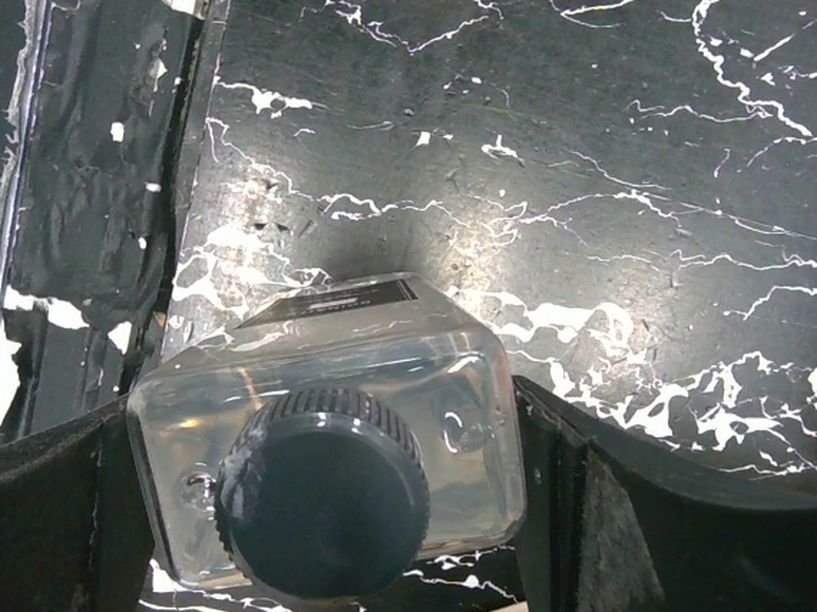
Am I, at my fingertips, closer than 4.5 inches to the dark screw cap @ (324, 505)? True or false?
true

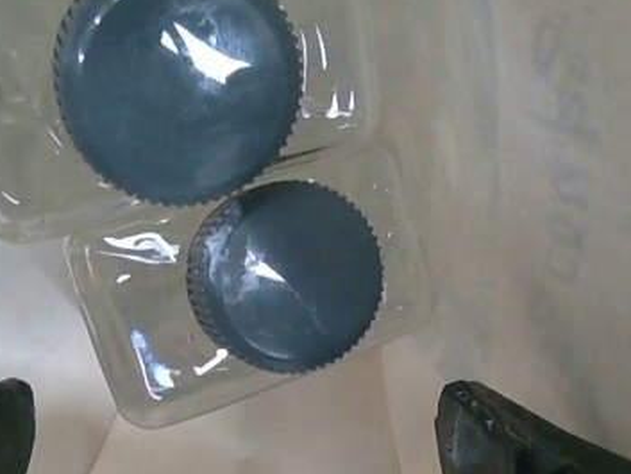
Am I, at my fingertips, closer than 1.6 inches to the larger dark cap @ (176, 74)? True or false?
false

